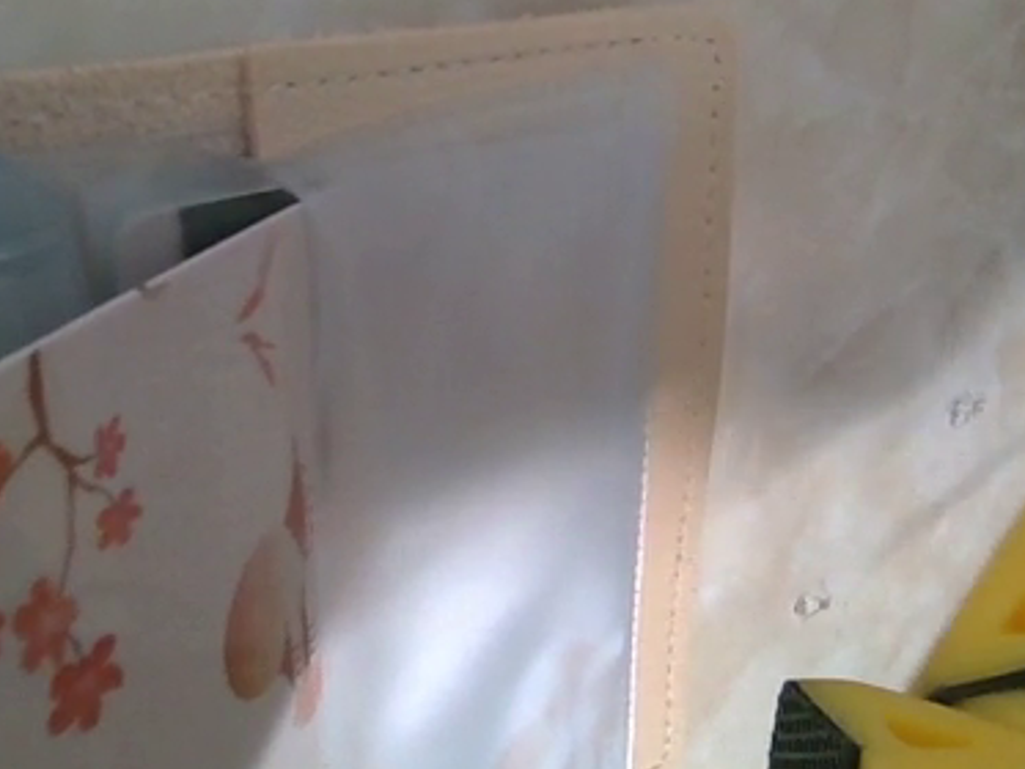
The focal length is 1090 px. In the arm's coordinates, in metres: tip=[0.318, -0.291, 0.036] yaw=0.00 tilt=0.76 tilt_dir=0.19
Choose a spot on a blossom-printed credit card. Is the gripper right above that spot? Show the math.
Blossom-printed credit card: at (23, 600)
Spot straight below the gripper: (341, 628)
Error right in the picture ≈ -0.034 m
Error up in the picture ≈ 0.024 m
Picture right, in the arm's axes = (cos(yaw), sin(yaw)) = (cos(0.00), sin(0.00)) = (1.000, 0.000)
Picture up, in the arm's axes = (-sin(yaw), cos(yaw)) = (0.000, 1.000)
Move = error right · picture right + error up · picture up = -0.034 · (1.000, 0.000) + 0.024 · (0.000, 1.000) = (-0.034, 0.024) m
New position = tip + move = (0.318, -0.291) + (-0.034, 0.024) = (0.284, -0.267) m
Length of the move = √((-0.034)² + 0.024²) = 0.042 m
Lined up (within 0.02 m)? 0.042 ≥ 0.02, so no
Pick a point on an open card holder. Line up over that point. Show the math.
Open card holder: at (696, 352)
Spot straight below the gripper: (341, 628)
Error right in the picture ≈ 0.057 m
Error up in the picture ≈ 0.016 m
Picture right, in the arm's axes = (cos(yaw), sin(yaw)) = (cos(0.00), sin(0.00)) = (1.000, 0.000)
Picture up, in the arm's axes = (-sin(yaw), cos(yaw)) = (0.000, 1.000)
Move = error right · picture right + error up · picture up = 0.057 · (1.000, 0.000) + 0.016 · (0.000, 1.000) = (0.057, 0.016) m
New position = tip + move = (0.318, -0.291) + (0.057, 0.016) = (0.375, -0.275) m
Length of the move = √(0.057² + 0.016²) = 0.059 m
Lined up before the move (within 0.02 m)? 0.059 ≥ 0.02, so no
